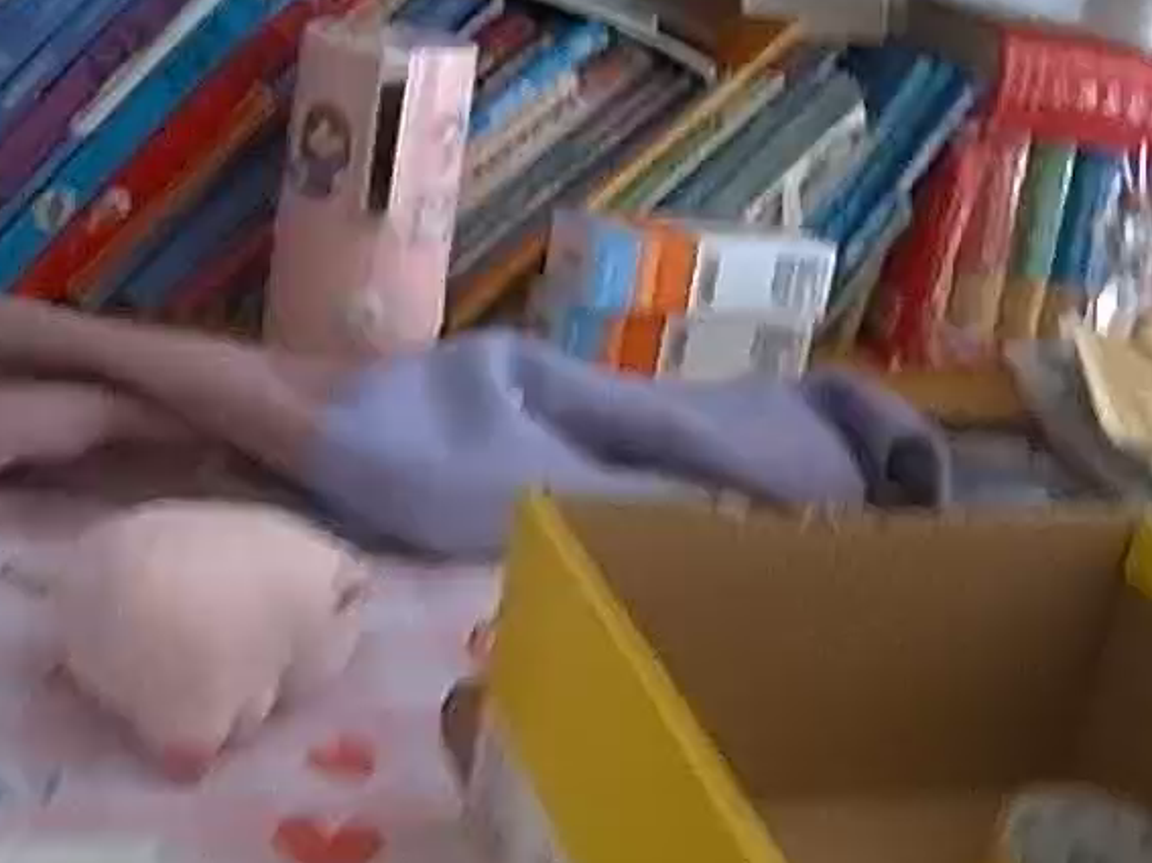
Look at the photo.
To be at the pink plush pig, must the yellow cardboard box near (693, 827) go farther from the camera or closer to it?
farther
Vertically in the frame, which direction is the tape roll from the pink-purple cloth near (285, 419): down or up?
down
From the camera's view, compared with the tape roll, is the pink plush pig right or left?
left
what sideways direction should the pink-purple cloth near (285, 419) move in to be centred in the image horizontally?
right
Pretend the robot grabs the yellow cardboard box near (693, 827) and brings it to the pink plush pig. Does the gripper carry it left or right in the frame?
left
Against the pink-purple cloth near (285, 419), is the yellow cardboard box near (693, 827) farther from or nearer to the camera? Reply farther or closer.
closer
